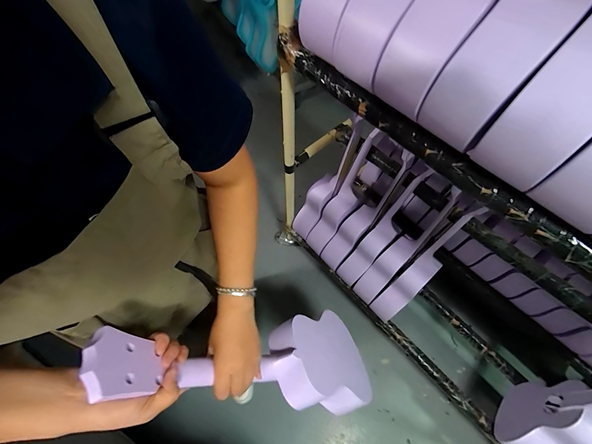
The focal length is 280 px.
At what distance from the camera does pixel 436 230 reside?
0.759 metres

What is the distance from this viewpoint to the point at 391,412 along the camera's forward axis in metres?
1.012

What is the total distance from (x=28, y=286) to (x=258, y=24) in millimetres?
1541

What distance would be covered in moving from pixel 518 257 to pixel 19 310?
83.9cm

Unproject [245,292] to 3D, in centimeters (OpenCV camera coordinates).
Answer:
(-7.0, 9.9, 39.1)

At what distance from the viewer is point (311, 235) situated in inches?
40.51

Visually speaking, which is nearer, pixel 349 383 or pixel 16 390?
pixel 16 390

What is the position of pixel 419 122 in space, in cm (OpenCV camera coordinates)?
(17.0, -13.7, 38.4)

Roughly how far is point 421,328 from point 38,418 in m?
1.208

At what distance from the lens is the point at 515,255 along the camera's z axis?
0.650 meters

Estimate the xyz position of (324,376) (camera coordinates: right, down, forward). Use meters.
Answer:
(0.052, 0.281, 0.509)

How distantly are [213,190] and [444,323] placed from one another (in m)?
1.130

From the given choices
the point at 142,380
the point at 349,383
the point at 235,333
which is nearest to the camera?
the point at 142,380

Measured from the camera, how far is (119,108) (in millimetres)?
163

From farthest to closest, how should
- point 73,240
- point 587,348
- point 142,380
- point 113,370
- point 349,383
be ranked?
1. point 587,348
2. point 349,383
3. point 142,380
4. point 113,370
5. point 73,240

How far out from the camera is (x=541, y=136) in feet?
0.968

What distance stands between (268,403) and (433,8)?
1.163 meters

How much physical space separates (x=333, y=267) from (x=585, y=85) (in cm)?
81.6

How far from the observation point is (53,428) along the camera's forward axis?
0.847 feet

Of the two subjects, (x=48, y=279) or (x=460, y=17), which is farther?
(x=460, y=17)

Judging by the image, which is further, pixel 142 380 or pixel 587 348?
pixel 587 348

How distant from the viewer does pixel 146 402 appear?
0.936ft

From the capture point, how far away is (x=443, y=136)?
0.369 meters
